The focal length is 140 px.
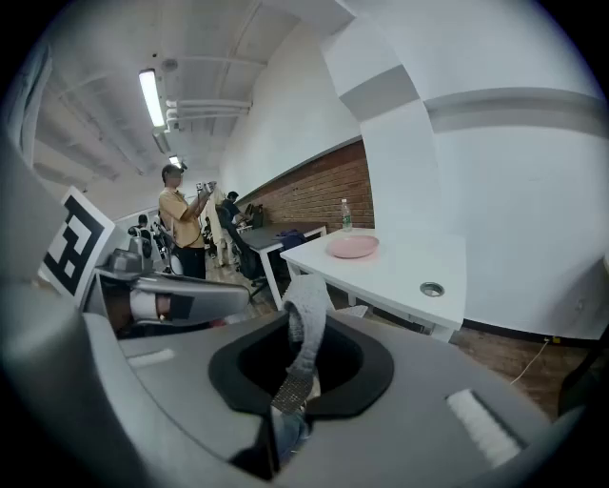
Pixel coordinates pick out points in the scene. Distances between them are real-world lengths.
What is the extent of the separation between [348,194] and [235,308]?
1.275 m

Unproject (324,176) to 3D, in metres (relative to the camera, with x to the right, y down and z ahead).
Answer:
(0.198, -0.608, 1.360)

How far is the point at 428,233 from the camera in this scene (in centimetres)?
64.0

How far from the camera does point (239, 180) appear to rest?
3055 millimetres

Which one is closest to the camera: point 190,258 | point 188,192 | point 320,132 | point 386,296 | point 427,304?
point 427,304

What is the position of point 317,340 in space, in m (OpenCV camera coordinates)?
(0.007, 0.060, 0.074)

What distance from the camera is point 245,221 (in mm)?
2897

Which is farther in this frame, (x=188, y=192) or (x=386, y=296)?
(x=188, y=192)

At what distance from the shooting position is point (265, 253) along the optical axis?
112.9cm

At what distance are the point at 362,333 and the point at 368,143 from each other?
3.338ft

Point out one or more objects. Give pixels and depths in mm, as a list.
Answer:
- grey cloth (306,315): 81 mm
- person (182,233): 1196 mm
- plate (353,247): 681 mm

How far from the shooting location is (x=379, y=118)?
25.51 inches

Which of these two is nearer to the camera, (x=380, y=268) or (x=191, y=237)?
(x=380, y=268)

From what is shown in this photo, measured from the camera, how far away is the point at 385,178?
0.763 m

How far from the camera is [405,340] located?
53mm

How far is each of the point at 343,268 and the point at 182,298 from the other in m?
0.492

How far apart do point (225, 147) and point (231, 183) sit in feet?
3.602

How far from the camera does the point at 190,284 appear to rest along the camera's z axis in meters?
0.100
